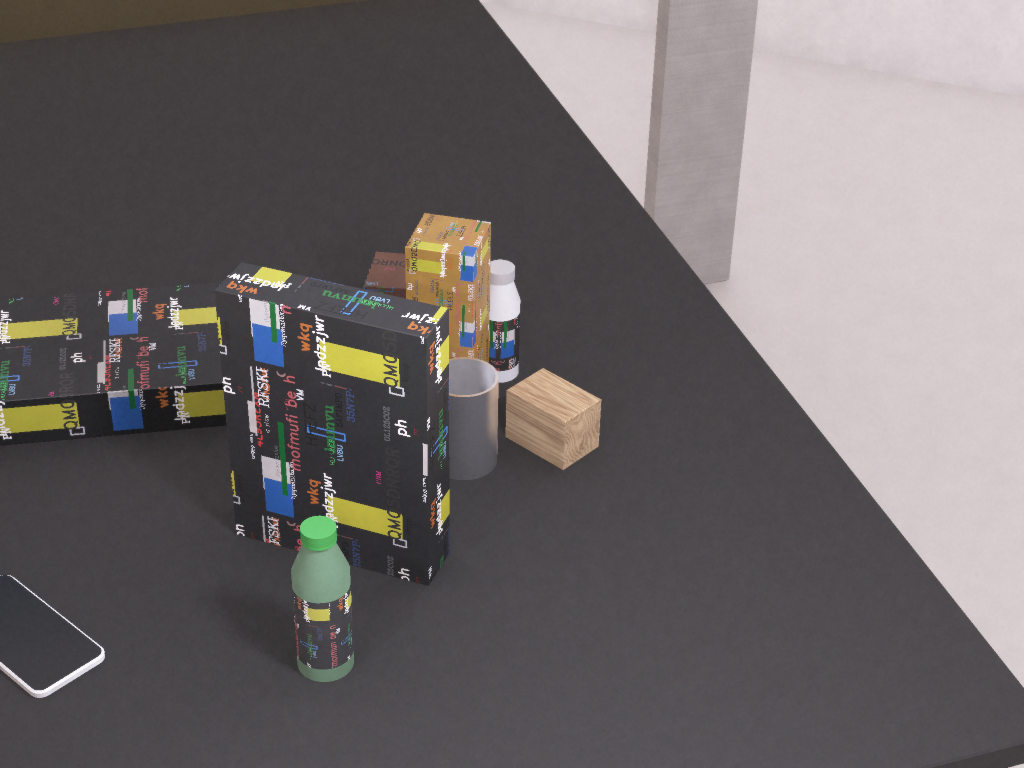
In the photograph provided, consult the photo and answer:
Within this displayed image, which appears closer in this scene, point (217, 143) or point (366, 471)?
point (366, 471)

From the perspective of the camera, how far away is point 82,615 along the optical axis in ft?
5.305

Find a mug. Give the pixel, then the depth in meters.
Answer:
(472, 418), 1.745 meters

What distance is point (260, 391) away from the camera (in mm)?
1599

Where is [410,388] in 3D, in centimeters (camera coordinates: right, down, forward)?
(-8.7, 0.4, 153.4)

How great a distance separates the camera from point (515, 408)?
1.813 meters

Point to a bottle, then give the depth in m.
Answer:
(504, 320), 1.880 m

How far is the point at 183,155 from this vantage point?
2.328 m

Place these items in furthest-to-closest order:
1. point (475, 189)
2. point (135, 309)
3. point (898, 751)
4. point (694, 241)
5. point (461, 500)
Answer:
point (694, 241) > point (475, 189) > point (135, 309) > point (461, 500) > point (898, 751)

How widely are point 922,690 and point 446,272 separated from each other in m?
0.600

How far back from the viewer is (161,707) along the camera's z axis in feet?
5.007

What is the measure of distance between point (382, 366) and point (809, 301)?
231.0 cm

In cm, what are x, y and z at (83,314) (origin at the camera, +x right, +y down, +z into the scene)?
(-45.8, -7.4, 191.8)

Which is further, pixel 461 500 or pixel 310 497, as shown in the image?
pixel 461 500

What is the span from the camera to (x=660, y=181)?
357.6 cm

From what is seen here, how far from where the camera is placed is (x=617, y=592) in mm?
1656

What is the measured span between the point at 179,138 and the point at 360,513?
35.55 inches

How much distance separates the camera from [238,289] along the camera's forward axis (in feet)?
5.096

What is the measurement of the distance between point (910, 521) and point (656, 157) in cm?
90.1
